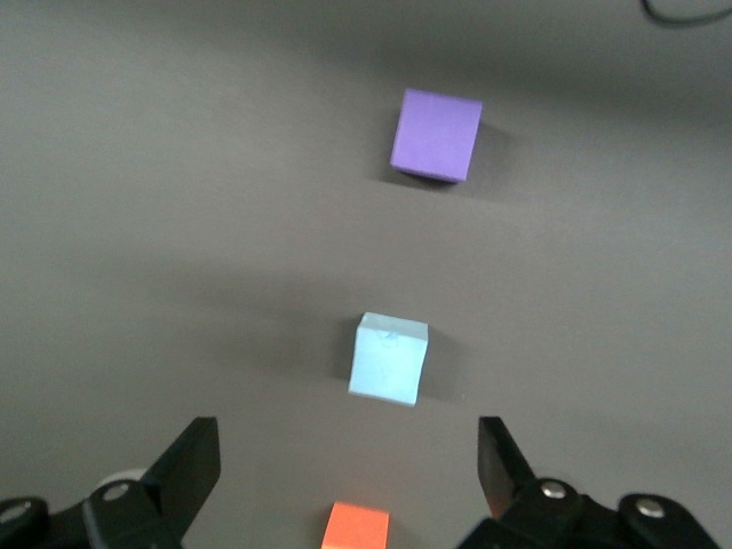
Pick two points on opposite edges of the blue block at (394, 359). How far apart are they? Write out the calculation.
Real span ≈ 6.0 cm
Edge pixels: (354, 351), (422, 365)
Apparent span = √((422 - 354)² + (365 - 351)²) = 69 px
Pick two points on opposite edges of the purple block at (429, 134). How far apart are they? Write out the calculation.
Real span ≈ 6.2 cm
Edge pixels: (397, 128), (475, 144)
Apparent span = √((475 - 397)² + (144 - 128)²) = 80 px
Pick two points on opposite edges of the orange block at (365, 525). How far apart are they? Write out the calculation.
Real span ≈ 6.3 cm
Edge pixels: (326, 525), (388, 525)
Apparent span = 388 - 326 = 62 px
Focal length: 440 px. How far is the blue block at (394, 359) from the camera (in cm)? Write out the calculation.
Depth = focal length · real span / apparent span = 440 · 6.0 / 69 = 38.3 cm
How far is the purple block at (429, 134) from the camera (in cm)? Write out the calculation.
Depth = focal length · real span / apparent span = 440 · 6.2 / 80 = 34.1 cm
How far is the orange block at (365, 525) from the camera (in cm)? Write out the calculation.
Depth = focal length · real span / apparent span = 440 · 6.3 / 62 = 44.7 cm
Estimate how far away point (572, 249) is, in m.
0.406
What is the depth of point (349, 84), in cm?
40.4
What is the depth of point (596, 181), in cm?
39.5
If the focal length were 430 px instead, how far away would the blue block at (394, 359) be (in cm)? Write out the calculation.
Depth = focal length · real span / apparent span = 430 · 6.0 / 69 = 37.4 cm
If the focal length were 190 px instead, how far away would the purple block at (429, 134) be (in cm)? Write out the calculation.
Depth = focal length · real span / apparent span = 190 · 6.2 / 80 = 14.7 cm
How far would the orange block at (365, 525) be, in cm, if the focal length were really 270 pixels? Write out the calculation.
Depth = focal length · real span / apparent span = 270 · 6.3 / 62 = 27.4 cm
